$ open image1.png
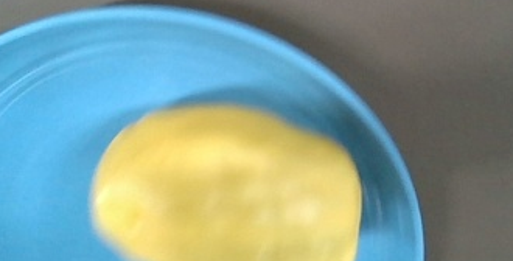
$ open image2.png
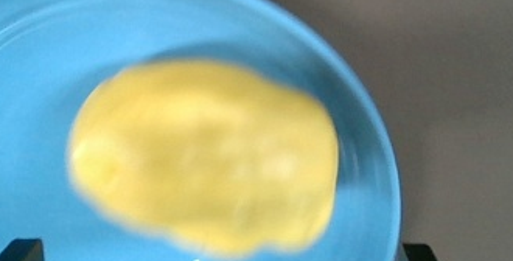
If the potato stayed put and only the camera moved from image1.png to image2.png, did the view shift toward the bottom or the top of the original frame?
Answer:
The bottom
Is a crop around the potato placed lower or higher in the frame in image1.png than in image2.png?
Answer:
Lower
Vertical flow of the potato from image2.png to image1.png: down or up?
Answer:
Down
